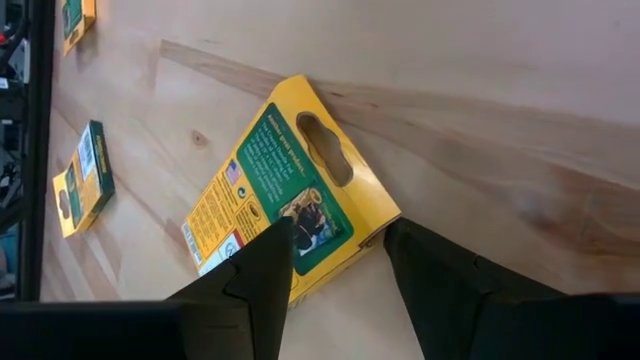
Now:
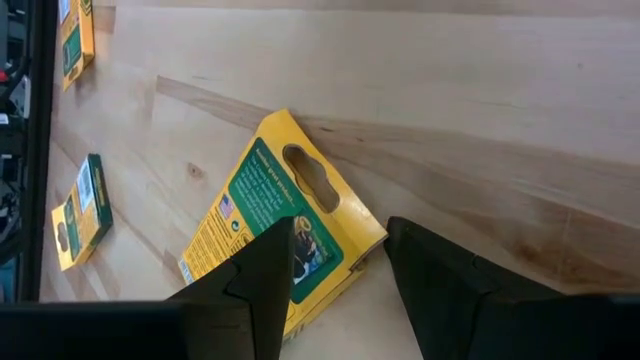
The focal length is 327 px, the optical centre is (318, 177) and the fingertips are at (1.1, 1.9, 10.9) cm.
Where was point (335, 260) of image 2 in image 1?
[344, 234]
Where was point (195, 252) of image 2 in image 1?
[199, 217]
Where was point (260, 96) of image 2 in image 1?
[264, 59]
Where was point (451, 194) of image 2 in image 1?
[467, 162]
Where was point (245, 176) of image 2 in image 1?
[255, 142]
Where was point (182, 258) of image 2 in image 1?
[186, 222]
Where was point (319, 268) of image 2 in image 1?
[327, 242]
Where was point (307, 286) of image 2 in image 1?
[313, 259]
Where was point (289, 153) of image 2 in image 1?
[303, 121]
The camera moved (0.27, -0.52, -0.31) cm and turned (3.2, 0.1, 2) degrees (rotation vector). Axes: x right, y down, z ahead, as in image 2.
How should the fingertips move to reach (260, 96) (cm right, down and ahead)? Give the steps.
Same point in image 1: (264, 59)
Lens distortion: small
Without the rotation = (264, 59) rotated by (-3.2, -0.1, -2) degrees = (261, 81)
Shift in y = 81 − 96 = -15 px
Pixels from centre = 81 − 177 = -96 px
Depth = (focal length × move down − pixels from centre × move ahead) / shift = (327 × (-0.52) − (-96) × (-0.31)) / (-15) = (-170.04 − 29.76) / (-15) = -199.8 / (-15) = 13.3 cm
Right of the camera = (x − centre x) × depth / focal length = (260 − 318) × 13.3 / 327 = -2.4 cm
Down from the camera = (y − centre y) × depth / focal length = (96 − 177) × 13.3 / 327 = -3.3 cm
From the fingertips = (right, down, depth) − fingertips = (-2.4, -3.3, 13.3) − (1.1, 1.9, 10.9) = (-3.5, -5.2, 2.4) cm
Between the fingers? no
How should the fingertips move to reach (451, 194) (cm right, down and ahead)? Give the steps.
Same point in image 1: (467, 162)
Lens distortion: small
Without the rotation = (467, 162) rotated by (-3.2, -0.1, -2) degrees = (466, 175)
Shift in y = 175 − 194 = -19 px
Pixels from centre = 175 − 177 = -2 px
Depth = (focal length × move down − pixels from centre × move ahead) / shift = (327 × (-0.52) − (-2) × (-0.31)) / (-19) = (-170.04 − 0.62) / (-19) = -170.66 / (-19) = 9.0 cm
Right of the camera = (x − centre x) × depth / focal length = (451 − 318) × 9.0 / 327 = 3.7 cm
Down from the camera = (y − centre y) × depth / focal length = (194 − 177) × 9.0 / 327 = 0.5 cm
From the fingertips = (right, down, depth) − fingertips = (3.7, 0.5, 9.0) − (1.1, 1.9, 10.9) = (2.6, -1.4, -1.9) cm
Between the fingers? no
